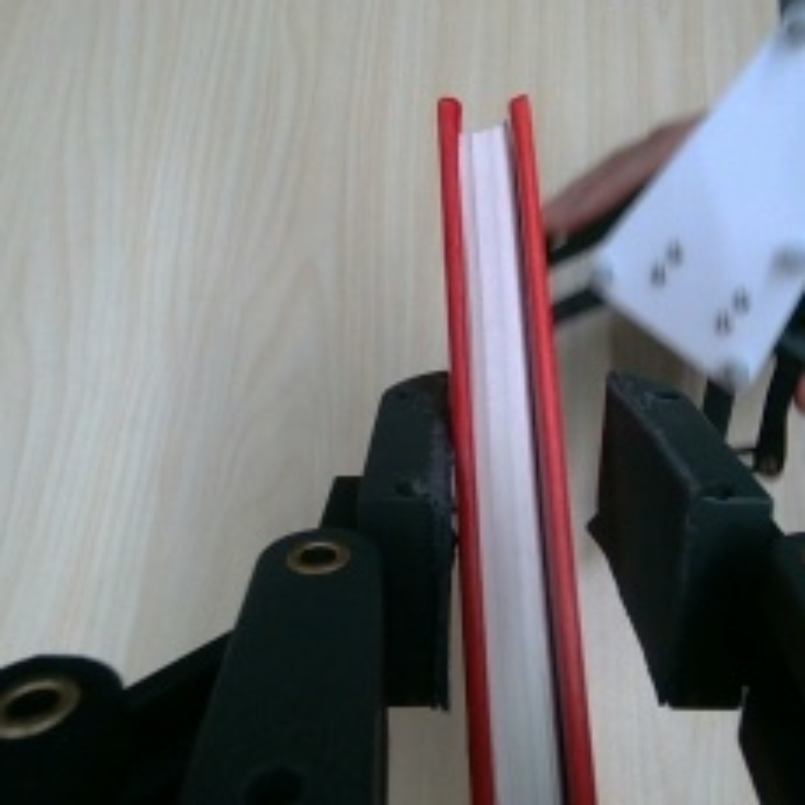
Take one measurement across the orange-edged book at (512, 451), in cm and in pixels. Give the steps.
Actual size ≈ 1.2 cm
Edge pixels: (459, 454), (561, 449)
Size in pixels = √((561 - 459)² + (454 - 449)²) = 102 px
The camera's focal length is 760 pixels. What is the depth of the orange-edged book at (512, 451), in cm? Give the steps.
Distance = focal length × actual size / size in pixels = 760 × 1.2 / 102 = 8.9 cm
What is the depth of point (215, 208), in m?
0.37
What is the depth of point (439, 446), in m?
0.09
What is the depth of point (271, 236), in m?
0.37
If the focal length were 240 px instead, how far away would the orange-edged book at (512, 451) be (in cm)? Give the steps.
Distance = focal length × actual size / size in pixels = 240 × 1.2 / 102 = 2.8 cm
